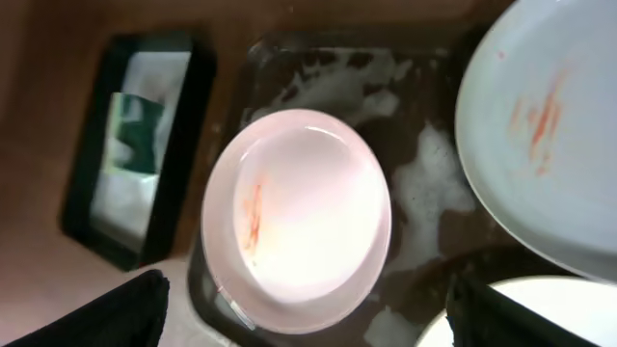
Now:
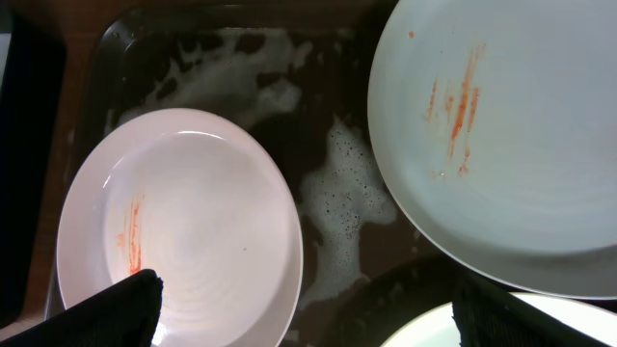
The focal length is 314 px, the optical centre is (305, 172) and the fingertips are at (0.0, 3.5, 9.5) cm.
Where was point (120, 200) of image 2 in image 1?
[248, 177]
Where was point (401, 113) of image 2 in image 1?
[485, 120]
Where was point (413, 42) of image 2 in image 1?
[502, 63]
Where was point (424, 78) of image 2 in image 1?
[510, 92]
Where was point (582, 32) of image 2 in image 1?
out of view
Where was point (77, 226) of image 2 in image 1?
[217, 193]
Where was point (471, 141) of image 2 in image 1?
[551, 147]
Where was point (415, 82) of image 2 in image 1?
[500, 95]
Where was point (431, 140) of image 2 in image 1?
[512, 144]
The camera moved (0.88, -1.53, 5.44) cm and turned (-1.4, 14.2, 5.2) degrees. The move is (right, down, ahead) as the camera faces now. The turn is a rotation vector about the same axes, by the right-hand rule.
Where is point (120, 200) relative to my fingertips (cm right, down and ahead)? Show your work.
Same point in image 1: (248, 177)
Lens distortion: small
Without the rotation = (248, 177) rotated by (1.4, -14.2, -5.2) degrees = (163, 179)
Parallax in x = 163 − 120 = 43 px
Pixels from centre = 163 − 305 = -142 px
Depth = (focal length × move right − pixels from centre × move ahead) / parallax = (314 × 0.88 − (-142) × 5.44) / 43 = (276.32 − (-772.48)) / 43 = 1048.8 / 43 = 24.4 cm
Right of the camera = (x − centre x) × depth / focal length = (120 − 305) × 24.4 / 314 = -14.4 cm
Down from the camera = (y − centre y) × depth / focal length = (200 − 172) × 24.4 / 314 = 2.2 cm
Offset = (right, down, depth) − fingertips = (-14.4, 2.2, 24.4) − (0.0, 3.5, 9.5) = (-14.4, -1.3, 14.9) cm
Would closing now pinch that exact spot? no
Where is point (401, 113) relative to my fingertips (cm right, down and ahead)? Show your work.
Same point in image 1: (485, 120)
Lens distortion: small, but there's too little parallax to triangulate reliably
Depth by eye ≈ 17.3 cm
Right of the camera = (x − centre x) × depth / focal length = (401 − 305) × 17.3 / 314 = 5.3 cm
Down from the camera = (y − centre y) × depth / focal length = (113 − 172) × 17.3 / 314 = -3.3 cm
Offset = (right, down, depth) − fingertips = (5.3, -3.3, 17.3) − (0.0, 3.5, 9.5) = (5.3, -6.8, 7.8) cm
Would closing now pinch that exact spot? no
